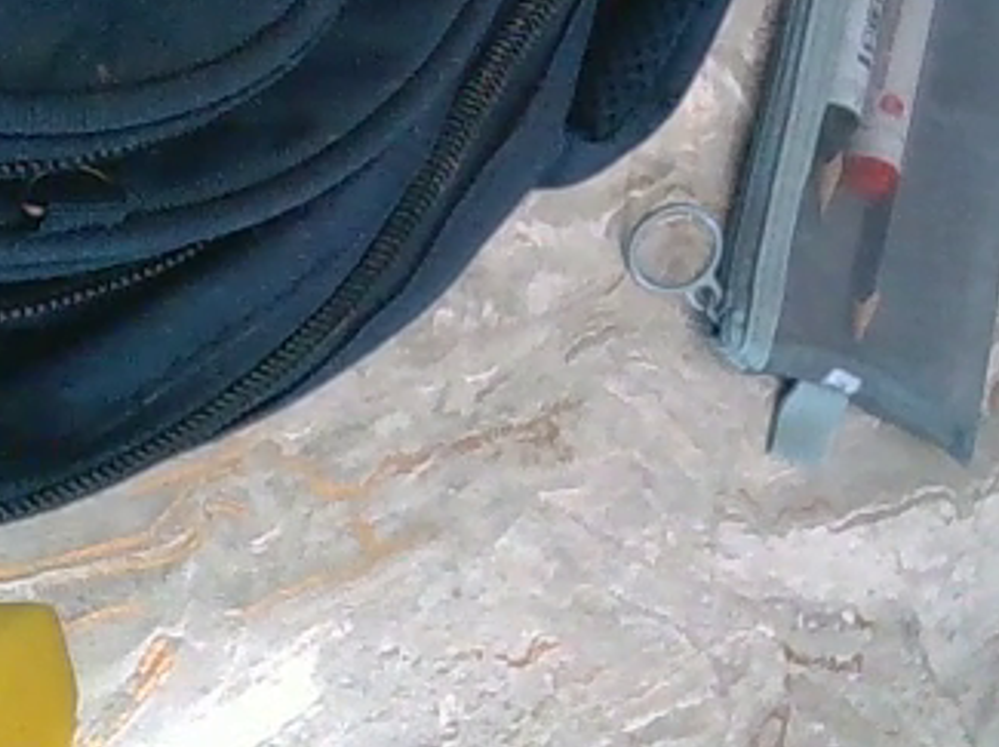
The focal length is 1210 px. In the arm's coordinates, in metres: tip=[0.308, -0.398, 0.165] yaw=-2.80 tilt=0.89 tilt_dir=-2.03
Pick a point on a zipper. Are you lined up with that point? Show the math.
Zipper: at (542, 4)
Where the gripper would land if it went straight down: (70, 523)
Gap right in the picture ≈ 0.069 m
Gap up in the picture ≈ 0.084 m
Picture right, in the arm's axes = (cos(yaw), sin(yaw)) = (cos(-2.80), sin(-2.80)) = (-0.942, -0.335)
Picture up, in the arm's axes = (-sin(yaw), cos(yaw)) = (0.335, -0.942)
Move = gap right × picture right + gap up × picture up = 0.069 × (-0.942, -0.335) + 0.084 × (0.335, -0.942) = (-0.037, -0.102) m
New position = tip + move = (0.308, -0.398) + (-0.037, -0.102) = (0.271, -0.500) m
Distance to move = √((-0.037)² + (-0.102)²) = 0.109 m
Lined up (within 0.02 m)? 0.109 ≥ 0.02, so no
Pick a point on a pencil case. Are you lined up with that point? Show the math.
Pencil case: at (856, 281)
Where the gripper would land if it went straight down: (70, 523)
Gap right in the picture ≈ 0.237 m
Gap up in the picture ≈ 0.046 m
Picture right, in the arm's axes = (cos(yaw), sin(yaw)) = (cos(-2.80), sin(-2.80)) = (-0.942, -0.335)
Picture up, in the arm's axes = (-sin(yaw), cos(yaw)) = (0.335, -0.942)
Move = gap right × picture right + gap up × picture up = 0.237 × (-0.942, -0.335) + 0.046 × (0.335, -0.942) = (-0.208, -0.123) m
New position = tip + move = (0.308, -0.398) + (-0.208, -0.123) = (0.100, -0.521) m
Distance to move = √((-0.208)² + (-0.123)²) = 0.242 m
Lined up (within 0.02 m)? 0.242 ≥ 0.02, so no
